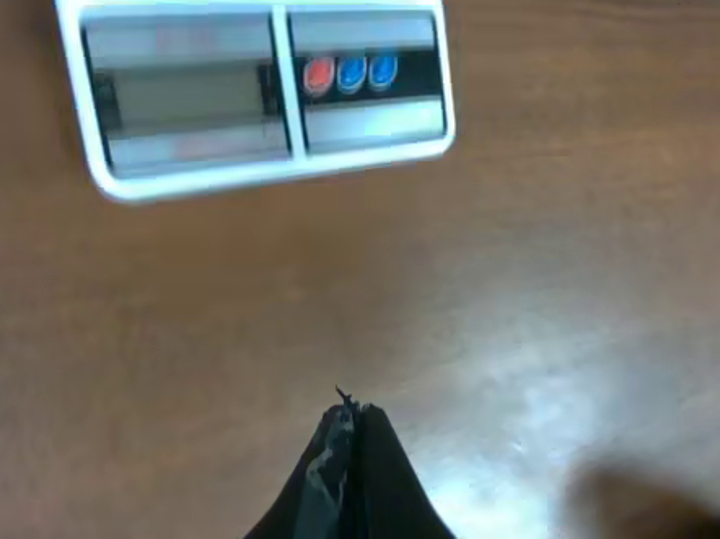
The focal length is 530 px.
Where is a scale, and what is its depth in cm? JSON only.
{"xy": [258, 59], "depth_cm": 20.4}
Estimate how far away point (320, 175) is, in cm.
23.2
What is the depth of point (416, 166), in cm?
25.0
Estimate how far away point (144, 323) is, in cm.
20.3
